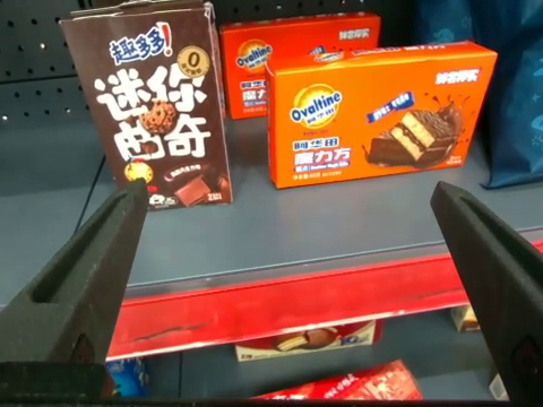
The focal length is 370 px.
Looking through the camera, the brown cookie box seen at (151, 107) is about two hundred forty-eight millimetres away.
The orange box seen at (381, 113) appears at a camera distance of two hundred eighty-eight millimetres.
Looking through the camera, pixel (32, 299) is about seventy-four millimetres away.
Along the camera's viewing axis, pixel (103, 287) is eighty-seven millimetres out.
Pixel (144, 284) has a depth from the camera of two hundred forty-two millimetres.
